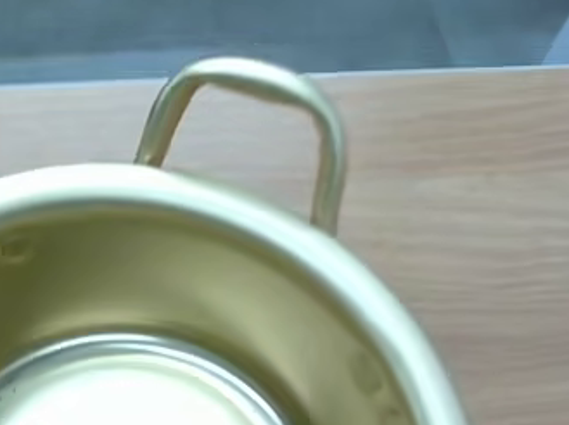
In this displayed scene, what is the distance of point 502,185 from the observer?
11.21 inches

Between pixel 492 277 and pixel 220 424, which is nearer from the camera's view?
pixel 220 424

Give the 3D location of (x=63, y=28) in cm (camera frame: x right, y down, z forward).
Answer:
(-45.7, -37.9, 139.1)

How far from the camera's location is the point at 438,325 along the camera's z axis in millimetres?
244

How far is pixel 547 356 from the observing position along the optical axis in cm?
24.4

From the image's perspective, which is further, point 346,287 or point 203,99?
point 203,99

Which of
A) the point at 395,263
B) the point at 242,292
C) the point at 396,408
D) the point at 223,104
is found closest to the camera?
the point at 396,408

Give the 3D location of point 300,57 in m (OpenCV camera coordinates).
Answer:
(0.027, -0.311, 1.428)

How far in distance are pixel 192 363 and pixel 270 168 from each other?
95 mm

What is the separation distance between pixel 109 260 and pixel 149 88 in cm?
12.1

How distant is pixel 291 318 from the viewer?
0.601ft

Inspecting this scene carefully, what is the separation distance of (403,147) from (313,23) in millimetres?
1254

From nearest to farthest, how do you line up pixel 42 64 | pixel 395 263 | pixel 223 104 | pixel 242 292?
pixel 242 292 < pixel 395 263 < pixel 223 104 < pixel 42 64

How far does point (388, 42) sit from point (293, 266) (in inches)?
54.45

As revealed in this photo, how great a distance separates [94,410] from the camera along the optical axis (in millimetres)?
198

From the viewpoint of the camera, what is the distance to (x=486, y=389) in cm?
23.3

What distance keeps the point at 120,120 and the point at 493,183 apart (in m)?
0.154

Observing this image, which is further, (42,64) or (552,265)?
(42,64)

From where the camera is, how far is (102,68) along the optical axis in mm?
1347

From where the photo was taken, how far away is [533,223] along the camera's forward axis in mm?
276

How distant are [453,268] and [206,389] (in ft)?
0.354

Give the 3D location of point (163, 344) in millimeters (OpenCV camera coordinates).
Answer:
(-38, 42, 208)

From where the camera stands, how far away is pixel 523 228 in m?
0.274
